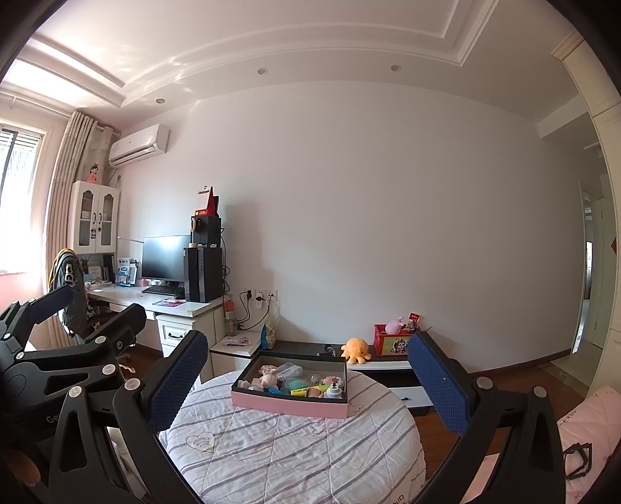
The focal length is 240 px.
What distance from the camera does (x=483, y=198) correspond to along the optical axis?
4.965 feet

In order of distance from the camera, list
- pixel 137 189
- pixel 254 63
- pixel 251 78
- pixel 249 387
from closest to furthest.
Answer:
pixel 249 387
pixel 254 63
pixel 251 78
pixel 137 189

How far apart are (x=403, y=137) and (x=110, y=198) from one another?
2.849 meters

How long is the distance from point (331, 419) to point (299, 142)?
1.794m

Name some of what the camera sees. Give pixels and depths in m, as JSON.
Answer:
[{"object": "pink-sided box", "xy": [289, 405], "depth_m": 0.483}, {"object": "red box", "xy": [394, 343], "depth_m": 1.442}, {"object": "orange plush", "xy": [355, 350], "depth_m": 1.389}, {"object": "striped quilted cloth", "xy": [291, 446], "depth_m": 0.375}, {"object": "low dark cabinet", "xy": [311, 349], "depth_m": 1.597}]

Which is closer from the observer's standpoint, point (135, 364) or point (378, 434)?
point (378, 434)

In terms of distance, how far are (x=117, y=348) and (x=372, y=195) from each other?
1739 mm

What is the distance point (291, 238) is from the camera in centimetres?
171.6

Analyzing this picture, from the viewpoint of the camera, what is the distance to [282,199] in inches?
67.57

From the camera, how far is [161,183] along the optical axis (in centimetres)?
185.7

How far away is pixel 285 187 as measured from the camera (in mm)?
1711

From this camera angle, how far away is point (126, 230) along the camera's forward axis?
193.3 cm

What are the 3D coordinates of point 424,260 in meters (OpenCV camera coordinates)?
(0.866, -0.038, 1.603)

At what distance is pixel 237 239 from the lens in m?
1.765

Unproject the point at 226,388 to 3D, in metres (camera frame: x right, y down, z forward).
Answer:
(-0.220, 0.338, 0.569)

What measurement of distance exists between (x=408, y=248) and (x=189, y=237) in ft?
5.296

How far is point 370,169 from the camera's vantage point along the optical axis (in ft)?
5.352

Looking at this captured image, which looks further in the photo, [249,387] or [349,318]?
[349,318]
